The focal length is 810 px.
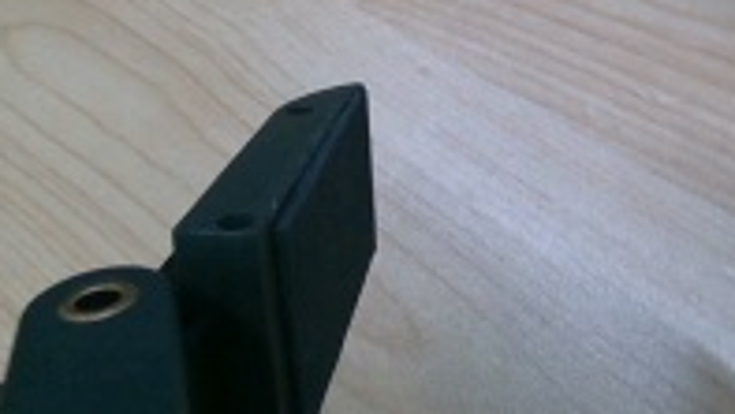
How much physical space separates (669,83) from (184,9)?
96 millimetres

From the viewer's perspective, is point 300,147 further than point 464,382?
No

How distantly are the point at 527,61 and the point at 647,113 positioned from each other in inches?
0.98

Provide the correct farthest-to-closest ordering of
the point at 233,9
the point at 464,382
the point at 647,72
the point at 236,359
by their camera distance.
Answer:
the point at 233,9 → the point at 647,72 → the point at 464,382 → the point at 236,359

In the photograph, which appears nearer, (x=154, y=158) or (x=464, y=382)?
(x=464, y=382)

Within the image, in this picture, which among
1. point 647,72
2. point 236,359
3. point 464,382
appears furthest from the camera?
point 647,72

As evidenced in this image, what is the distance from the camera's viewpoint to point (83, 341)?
0.068 meters

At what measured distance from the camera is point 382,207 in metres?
0.139

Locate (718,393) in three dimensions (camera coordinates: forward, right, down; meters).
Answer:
(0.115, 0.052, 0.028)

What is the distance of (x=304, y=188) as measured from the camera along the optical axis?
0.262ft

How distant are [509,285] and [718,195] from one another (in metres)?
0.039

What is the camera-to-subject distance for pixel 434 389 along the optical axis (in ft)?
0.401

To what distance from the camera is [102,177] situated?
0.489 ft

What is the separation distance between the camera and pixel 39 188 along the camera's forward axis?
15.0 cm

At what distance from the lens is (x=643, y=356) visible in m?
0.120

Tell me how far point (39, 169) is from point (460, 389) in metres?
0.082

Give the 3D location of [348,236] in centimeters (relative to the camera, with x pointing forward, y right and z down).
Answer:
(9.3, -0.2, 0.3)

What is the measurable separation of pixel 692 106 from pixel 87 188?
106 mm

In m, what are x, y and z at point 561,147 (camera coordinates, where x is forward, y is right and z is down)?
(0.140, 0.034, -0.010)

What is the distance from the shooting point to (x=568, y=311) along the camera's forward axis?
12.5cm

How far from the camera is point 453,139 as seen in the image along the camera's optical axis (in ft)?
0.471

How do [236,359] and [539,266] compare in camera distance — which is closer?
[236,359]

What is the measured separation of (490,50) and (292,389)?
93mm
